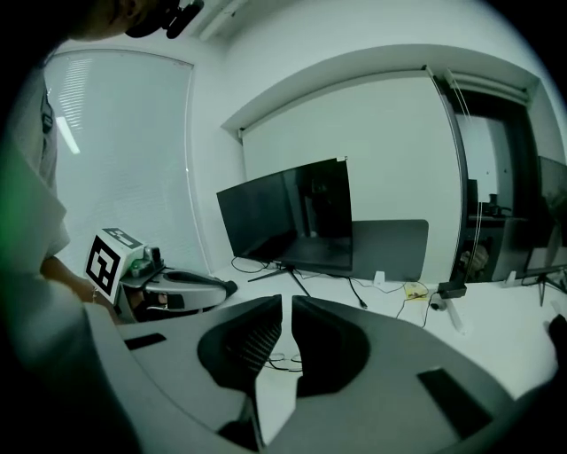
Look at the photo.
Operator: How far is pixel (x=291, y=229) to pixel (x=381, y=277)?
Options: 40.5cm | 21.0cm
Robot: 40.5cm
Operator: How far is pixel (x=317, y=291) to pixel (x=306, y=155)?
Options: 42.8cm | 72.5cm
Robot: 72.5cm
Operator: How far is pixel (x=269, y=308) to pixel (x=322, y=304)?
Options: 6.6cm | 3.8cm
Robot: 3.8cm
Operator: Please report the distance between the lens and pixel (x=254, y=166).
Options: 209.6cm | 97.2cm
Robot: 97.2cm
